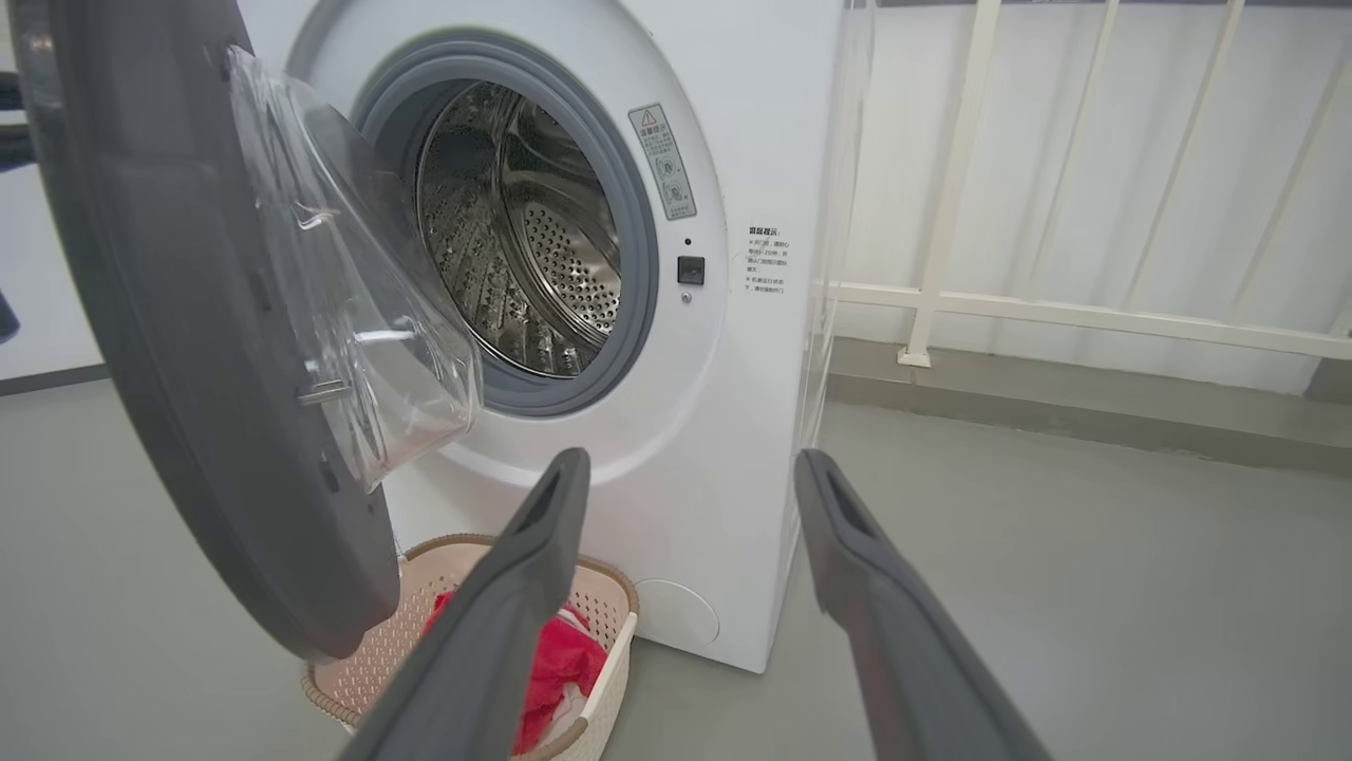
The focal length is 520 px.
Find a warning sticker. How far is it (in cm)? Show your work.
Location: (645, 117)
Edges: (644, 106), (684, 216)
Size in pixels = sqrt((684 - 644)^2 + (216 - 106)^2) = 117 px
Real size: about 8.2 cm
Depth = focal length * real size / size in pixels = 520 * 8.2 / 117 = 36.4 cm
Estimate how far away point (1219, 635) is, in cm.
59.4
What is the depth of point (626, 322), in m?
0.446
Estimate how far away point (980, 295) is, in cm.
104.6
